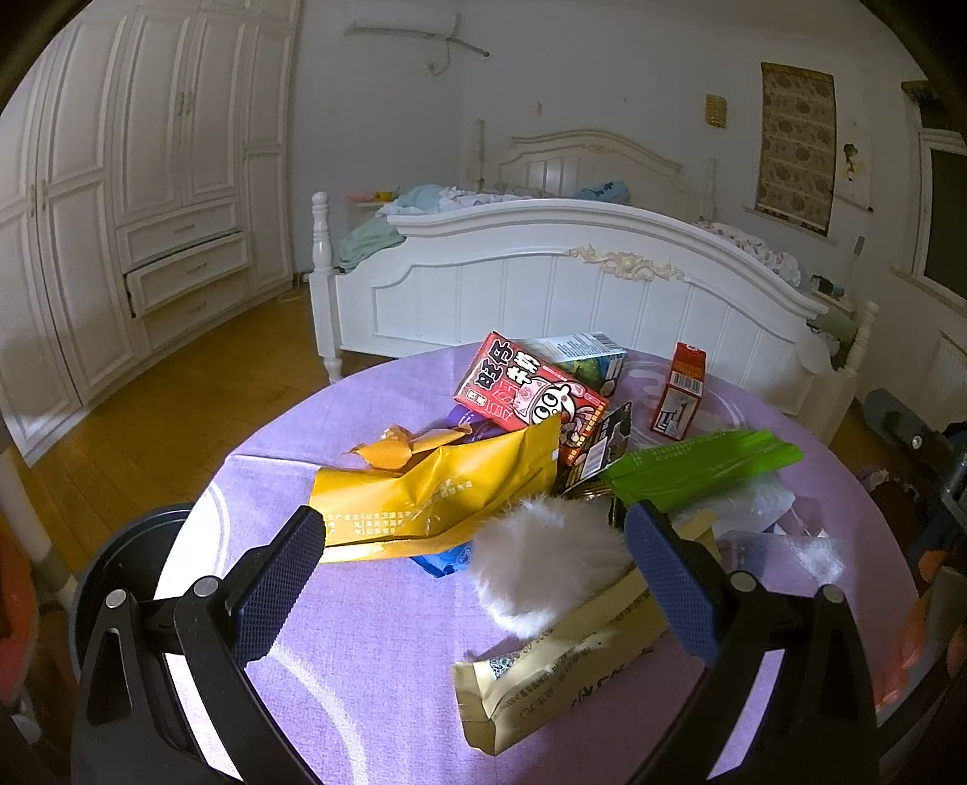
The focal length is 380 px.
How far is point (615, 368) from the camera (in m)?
0.32
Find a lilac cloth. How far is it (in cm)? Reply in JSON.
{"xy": [354, 677], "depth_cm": 12.5}
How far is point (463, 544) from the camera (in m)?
0.18
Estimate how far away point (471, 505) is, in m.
0.18
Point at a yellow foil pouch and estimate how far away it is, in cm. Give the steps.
Position in the image: (431, 508)
Edge pixels: (431, 451), (452, 547)
Apparent size = √((452 − 431)² + (547 − 451)²) = 98 px
Actual size ≈ 5.1 cm
Distance from the camera = focal length × actual size ÷ apparent size = 380 × 5.1 ÷ 98 = 19.8 cm
